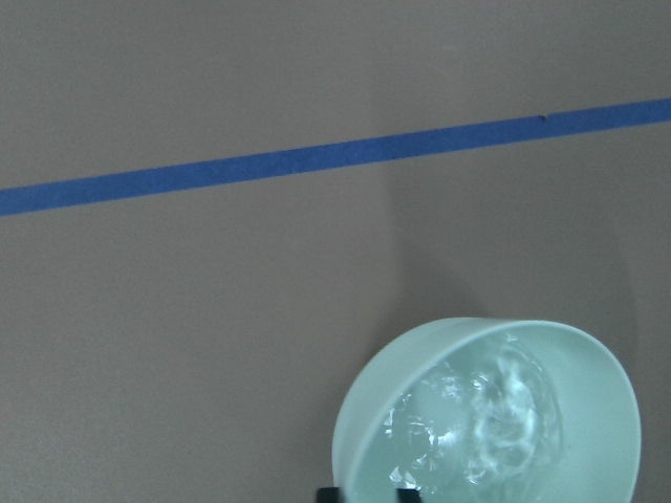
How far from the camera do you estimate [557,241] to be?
214 millimetres

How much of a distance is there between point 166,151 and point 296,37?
6.8 cm

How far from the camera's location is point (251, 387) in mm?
206

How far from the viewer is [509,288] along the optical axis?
214mm

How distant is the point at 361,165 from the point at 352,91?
0.03m

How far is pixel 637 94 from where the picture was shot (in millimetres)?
212

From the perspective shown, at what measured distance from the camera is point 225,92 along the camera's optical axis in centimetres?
19.1

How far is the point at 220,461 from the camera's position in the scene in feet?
0.68

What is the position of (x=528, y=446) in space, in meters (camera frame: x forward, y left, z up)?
(0.202, -0.080, -0.080)

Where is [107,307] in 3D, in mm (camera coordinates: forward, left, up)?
(195, 92, -22)

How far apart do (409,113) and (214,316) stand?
11.6 cm

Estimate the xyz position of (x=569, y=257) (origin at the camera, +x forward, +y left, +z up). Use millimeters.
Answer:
(216, -104, -2)

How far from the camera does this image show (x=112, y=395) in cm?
19.9

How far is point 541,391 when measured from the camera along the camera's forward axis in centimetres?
20.1

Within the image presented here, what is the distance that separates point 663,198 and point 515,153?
0.07 m

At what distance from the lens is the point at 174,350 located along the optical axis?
200mm

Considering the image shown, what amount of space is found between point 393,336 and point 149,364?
0.10 m

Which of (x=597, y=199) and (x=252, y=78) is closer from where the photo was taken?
(x=252, y=78)

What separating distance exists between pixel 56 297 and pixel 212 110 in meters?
0.10
